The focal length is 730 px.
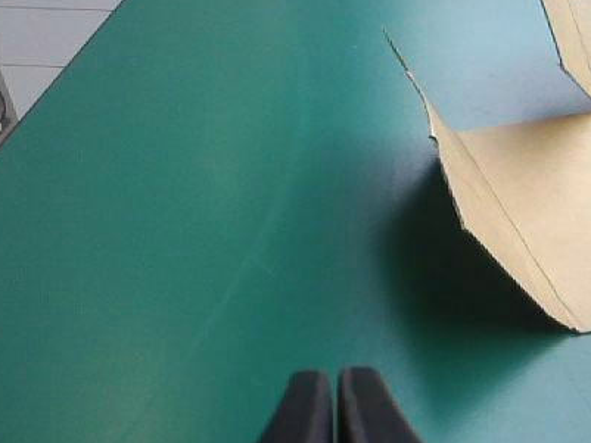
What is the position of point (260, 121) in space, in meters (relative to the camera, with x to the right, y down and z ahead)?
(-0.024, -0.069, 0.501)

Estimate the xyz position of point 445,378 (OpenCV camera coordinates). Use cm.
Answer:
(6.9, 7.3, 33.1)

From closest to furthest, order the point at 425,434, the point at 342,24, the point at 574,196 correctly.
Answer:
the point at 425,434, the point at 574,196, the point at 342,24

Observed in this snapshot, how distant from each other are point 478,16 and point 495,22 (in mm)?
18

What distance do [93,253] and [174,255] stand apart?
0.04m

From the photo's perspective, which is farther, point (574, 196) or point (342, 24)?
point (342, 24)

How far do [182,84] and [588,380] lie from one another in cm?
35.3

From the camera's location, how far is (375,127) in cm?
49.1

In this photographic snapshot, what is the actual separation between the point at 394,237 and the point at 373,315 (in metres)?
0.06

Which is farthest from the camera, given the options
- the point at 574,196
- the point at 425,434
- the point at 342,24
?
the point at 342,24

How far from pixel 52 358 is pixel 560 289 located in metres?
0.25

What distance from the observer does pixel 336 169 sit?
45.6 centimetres

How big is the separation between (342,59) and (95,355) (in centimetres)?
31.0

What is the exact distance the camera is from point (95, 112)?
52.0cm

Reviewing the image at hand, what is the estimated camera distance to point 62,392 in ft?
1.11

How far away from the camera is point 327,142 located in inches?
18.88

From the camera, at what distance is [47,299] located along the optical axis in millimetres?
384

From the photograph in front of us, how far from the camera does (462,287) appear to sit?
0.37 meters

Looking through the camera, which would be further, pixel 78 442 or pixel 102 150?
pixel 102 150

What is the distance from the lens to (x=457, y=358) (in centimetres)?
33.9

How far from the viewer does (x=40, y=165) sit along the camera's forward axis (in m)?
0.47

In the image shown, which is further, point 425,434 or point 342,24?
point 342,24

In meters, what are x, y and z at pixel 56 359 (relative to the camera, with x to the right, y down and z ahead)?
(-0.113, 0.066, 0.353)
